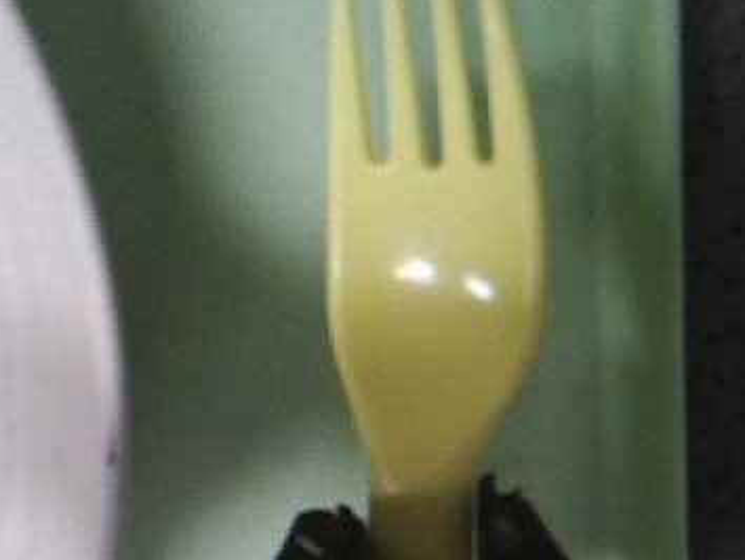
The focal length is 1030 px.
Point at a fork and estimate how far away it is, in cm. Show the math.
Location: (434, 285)
Opposite edges: (344, 381), (520, 381)
Apparent size = 520 - 344 = 176 px
Real size ≈ 1.9 cm
Depth = focal length × real size / apparent size = 1030 × 1.9 / 176 = 11.1 cm
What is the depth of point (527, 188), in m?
0.115
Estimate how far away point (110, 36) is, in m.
0.142
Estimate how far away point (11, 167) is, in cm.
13.0
